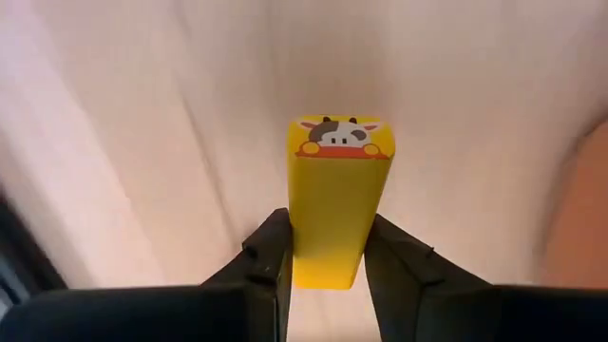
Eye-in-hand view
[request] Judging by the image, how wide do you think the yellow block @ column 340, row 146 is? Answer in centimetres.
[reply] Around 2.3 cm across.
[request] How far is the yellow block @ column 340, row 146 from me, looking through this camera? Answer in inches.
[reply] About 2.8 in.
